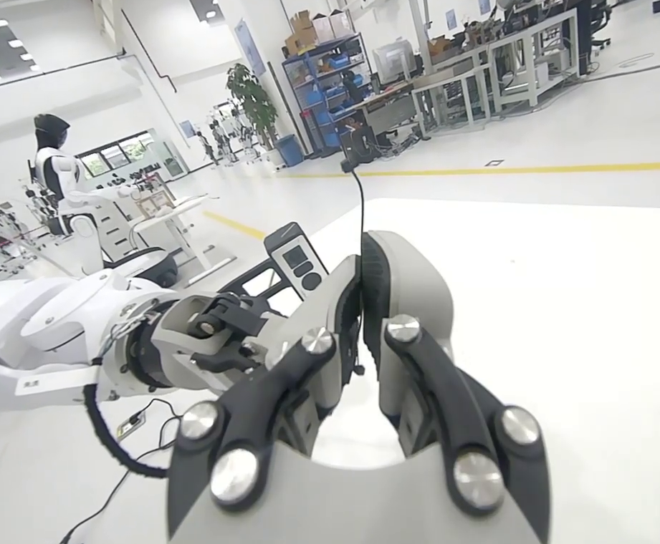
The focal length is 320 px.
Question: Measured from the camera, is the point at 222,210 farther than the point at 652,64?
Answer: Yes.

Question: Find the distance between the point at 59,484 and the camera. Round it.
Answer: Its depth is about 152 centimetres.

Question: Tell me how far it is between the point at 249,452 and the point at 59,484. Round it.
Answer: Roughly 202 centimetres in a straight line.

